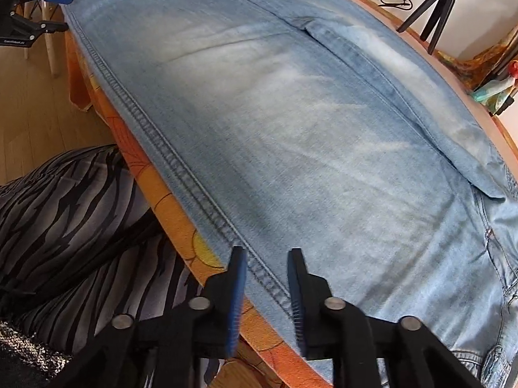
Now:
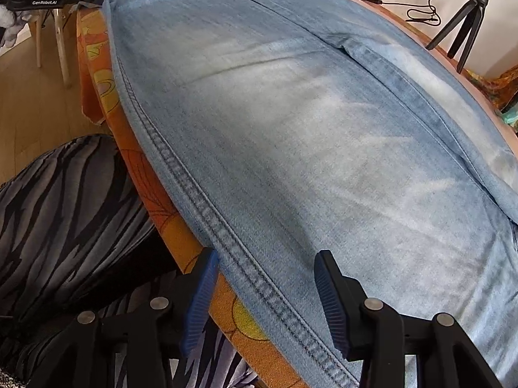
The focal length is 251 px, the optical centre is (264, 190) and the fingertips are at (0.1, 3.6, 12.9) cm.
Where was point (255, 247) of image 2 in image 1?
[212, 187]
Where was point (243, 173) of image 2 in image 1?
[205, 131]
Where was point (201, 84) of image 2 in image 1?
[173, 63]
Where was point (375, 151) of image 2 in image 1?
[325, 115]
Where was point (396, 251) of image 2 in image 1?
[342, 198]
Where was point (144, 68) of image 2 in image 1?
[126, 52]
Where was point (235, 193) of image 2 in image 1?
[198, 147]
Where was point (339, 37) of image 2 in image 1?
[303, 20]
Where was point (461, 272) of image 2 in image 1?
[413, 224]
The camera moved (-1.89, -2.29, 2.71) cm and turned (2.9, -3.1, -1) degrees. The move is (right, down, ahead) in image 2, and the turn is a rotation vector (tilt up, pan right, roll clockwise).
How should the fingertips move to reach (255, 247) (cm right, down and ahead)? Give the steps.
Match in image 1: (212, 187)
Lens distortion: small
Corrected for the turn = (212, 187) rotated by (-2.9, 3.1, 1) degrees = (226, 199)
Disparity in y = 199 - 247 = -48 px
Pixels from centre = 199 - 190 = 9 px
Depth = (focal length × move down - pixels from centre × move ahead) / disparity = (251 × (-2.29) - 9 × 2.71) / (-48) = (-574.79 - 24.39) / (-48) = -599.18 / (-48) = 12.5 cm
Right of the camera = (x - centre x) × depth / focal length = (255 - 264) × 12.5 / 251 = -0.4 cm
Down from the camera = (y - centre y) × depth / focal length = (247 - 190) × 12.5 / 251 = 2.8 cm
Offset = (right, down, depth) - fingertips = (-0.4, 2.8, 12.5) - (0.1, 3.6, 12.9) = (-0.5, -0.8, -0.4) cm
Between the fingers? yes
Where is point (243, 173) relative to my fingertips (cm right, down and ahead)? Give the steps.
Match in image 1: (205, 131)
Lens distortion: too large to triangulate
Estimated depth ≈ 14.3 cm
Right of the camera = (x - centre x) × depth / focal length = (243 - 264) × 14.3 / 251 = -1.2 cm
Down from the camera = (y - centre y) × depth / focal length = (173 - 190) × 14.3 / 251 = -1.0 cm
Offset = (right, down, depth) - fingertips = (-1.2, -1.0, 14.3) - (0.1, 3.6, 12.9) = (-1.3, -4.6, 1.4) cm
Between the fingers? no
